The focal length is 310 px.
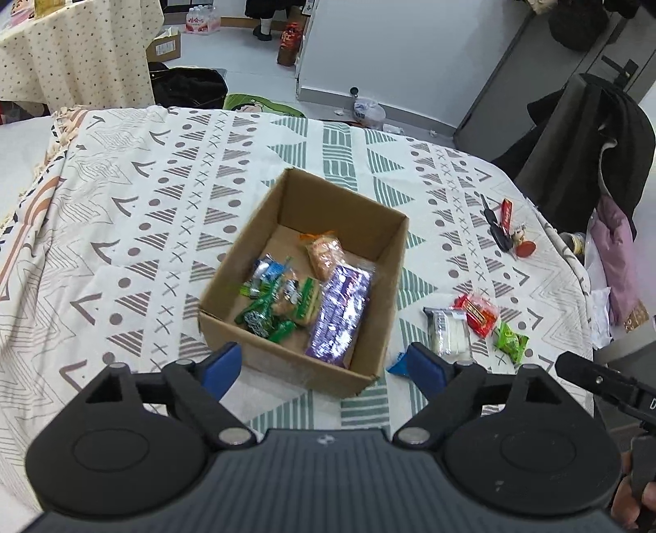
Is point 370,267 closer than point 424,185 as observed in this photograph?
Yes

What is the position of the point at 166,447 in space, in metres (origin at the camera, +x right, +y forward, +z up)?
(-0.033, 0.051, -0.037)

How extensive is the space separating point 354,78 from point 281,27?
1.079 m

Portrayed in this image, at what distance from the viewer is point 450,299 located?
418 millimetres

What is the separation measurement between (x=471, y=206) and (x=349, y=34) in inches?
46.35

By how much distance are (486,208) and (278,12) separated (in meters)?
2.191

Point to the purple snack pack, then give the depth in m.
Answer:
(340,313), 0.315 m

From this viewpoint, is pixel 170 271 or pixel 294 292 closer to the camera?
pixel 294 292

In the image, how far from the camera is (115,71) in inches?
20.07

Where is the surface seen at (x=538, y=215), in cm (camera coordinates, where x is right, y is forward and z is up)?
(50.4, 57.8, 13.3)

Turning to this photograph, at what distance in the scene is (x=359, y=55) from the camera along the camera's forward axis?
1226 mm

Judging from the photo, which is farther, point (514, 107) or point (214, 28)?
point (214, 28)

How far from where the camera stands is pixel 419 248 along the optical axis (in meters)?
0.452

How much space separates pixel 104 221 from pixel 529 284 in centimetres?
71.0

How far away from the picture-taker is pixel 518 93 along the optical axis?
1.042 meters

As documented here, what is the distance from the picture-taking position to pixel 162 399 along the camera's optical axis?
0.272 feet

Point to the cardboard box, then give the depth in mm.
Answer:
(296, 364), 238 mm

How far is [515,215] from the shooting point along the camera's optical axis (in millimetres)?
546

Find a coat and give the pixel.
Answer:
(591, 140)

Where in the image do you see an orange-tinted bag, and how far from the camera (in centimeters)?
(324, 254), 36.0 centimeters

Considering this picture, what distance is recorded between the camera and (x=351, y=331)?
0.310 metres
